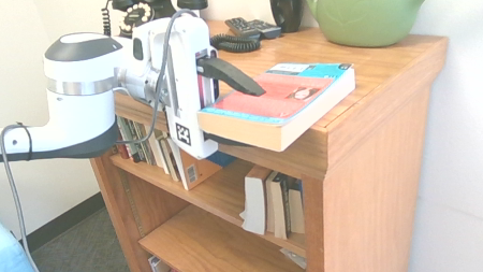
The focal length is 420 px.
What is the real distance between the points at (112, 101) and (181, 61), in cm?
14.4
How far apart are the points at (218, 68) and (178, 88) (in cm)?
8.4
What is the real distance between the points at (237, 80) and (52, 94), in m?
0.276
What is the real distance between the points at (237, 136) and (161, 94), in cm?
13.2
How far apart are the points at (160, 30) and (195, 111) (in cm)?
11.3
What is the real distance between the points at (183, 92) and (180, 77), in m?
0.022
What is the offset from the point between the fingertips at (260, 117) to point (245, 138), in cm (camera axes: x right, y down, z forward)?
-1.6, 2.2, 3.1
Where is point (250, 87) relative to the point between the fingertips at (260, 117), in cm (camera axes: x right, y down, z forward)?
-1.4, -3.1, -2.9
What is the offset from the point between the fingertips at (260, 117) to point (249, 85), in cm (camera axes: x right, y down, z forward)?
-1.5, -3.4, -2.5
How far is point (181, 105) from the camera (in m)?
0.591
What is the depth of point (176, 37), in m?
0.523
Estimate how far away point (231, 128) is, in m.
0.567
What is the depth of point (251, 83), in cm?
49.3
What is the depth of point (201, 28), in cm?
52.3
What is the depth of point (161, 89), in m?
0.590
